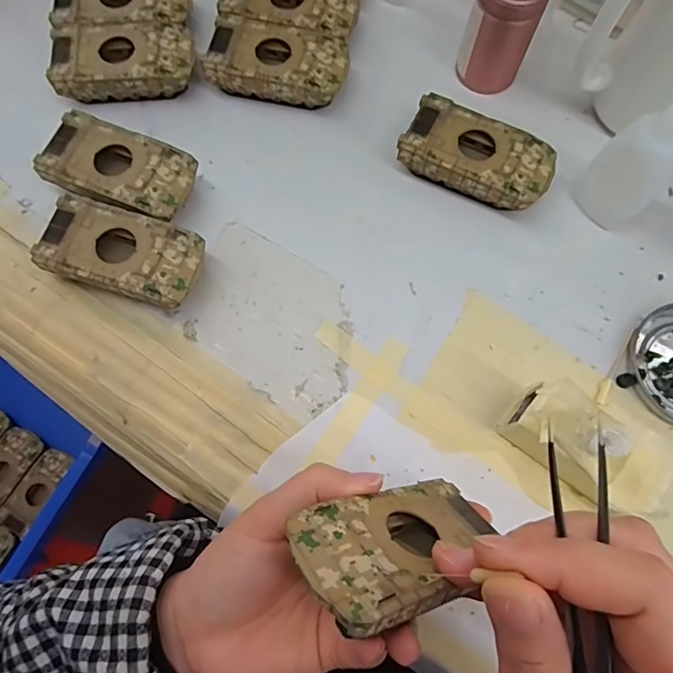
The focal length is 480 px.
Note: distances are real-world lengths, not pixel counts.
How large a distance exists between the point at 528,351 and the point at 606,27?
0.197 metres

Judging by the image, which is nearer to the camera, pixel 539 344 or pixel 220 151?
pixel 539 344

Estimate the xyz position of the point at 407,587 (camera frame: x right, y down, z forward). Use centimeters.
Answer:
(2.5, 8.8, 16.0)

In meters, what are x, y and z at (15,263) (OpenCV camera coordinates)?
(-0.208, -0.046, 0.313)

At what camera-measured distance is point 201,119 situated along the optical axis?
36.6cm

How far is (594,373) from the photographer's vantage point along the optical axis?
11.83 inches

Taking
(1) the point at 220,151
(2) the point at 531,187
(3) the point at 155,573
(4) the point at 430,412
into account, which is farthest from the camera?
(1) the point at 220,151

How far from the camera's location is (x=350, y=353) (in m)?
0.301

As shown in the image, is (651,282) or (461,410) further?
(651,282)

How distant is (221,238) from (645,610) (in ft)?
0.962

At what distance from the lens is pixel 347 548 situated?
0.169 metres

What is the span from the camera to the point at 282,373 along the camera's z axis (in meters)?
0.295

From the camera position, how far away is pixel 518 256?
1.078ft

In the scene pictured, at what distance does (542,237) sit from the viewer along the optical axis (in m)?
0.333

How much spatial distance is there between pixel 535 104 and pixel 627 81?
59mm

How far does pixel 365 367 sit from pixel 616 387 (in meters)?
0.153

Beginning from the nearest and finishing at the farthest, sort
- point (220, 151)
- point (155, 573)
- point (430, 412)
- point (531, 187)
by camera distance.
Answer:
point (155, 573) < point (430, 412) < point (531, 187) < point (220, 151)

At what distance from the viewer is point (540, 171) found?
1.073 ft

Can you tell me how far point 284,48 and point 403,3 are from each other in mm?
116

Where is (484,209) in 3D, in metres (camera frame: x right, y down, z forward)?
(0.100, -0.084, 0.339)

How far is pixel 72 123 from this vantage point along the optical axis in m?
0.325

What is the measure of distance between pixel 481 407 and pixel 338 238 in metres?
0.145

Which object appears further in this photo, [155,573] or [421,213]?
[421,213]
